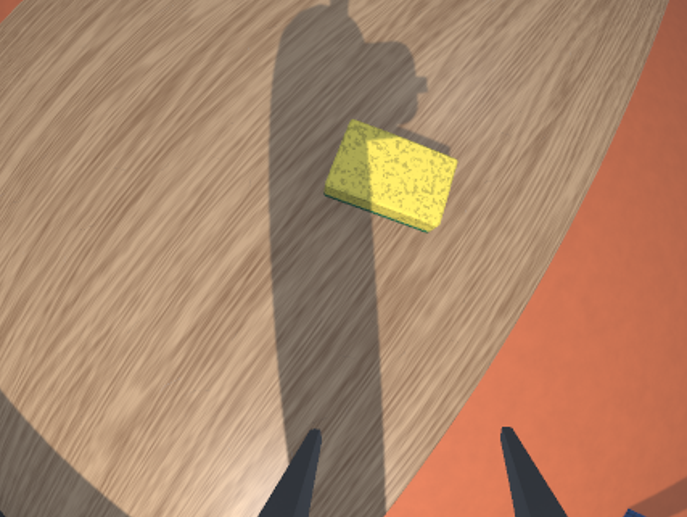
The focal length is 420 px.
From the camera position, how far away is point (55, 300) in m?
0.335

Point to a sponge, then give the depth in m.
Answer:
(391, 176), 0.348 m

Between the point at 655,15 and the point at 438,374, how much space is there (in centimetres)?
68.1

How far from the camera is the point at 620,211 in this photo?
3.857 ft

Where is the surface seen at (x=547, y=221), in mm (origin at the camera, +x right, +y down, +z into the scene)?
(209, -38, 393)

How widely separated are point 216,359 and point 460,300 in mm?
225

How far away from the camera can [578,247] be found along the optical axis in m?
1.139

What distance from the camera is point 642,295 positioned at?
114.2cm

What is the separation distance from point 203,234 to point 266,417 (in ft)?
0.551

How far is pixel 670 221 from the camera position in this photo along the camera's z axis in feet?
3.930

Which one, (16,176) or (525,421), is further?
(525,421)

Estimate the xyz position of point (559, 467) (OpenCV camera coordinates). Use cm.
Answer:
(62.9, 64.6, 103.5)

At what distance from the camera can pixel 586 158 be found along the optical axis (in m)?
0.410

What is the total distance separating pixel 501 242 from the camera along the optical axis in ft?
1.260

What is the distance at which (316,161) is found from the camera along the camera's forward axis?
0.377 m

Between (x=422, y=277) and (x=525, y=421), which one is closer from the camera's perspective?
(x=422, y=277)

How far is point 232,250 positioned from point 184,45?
0.227 m
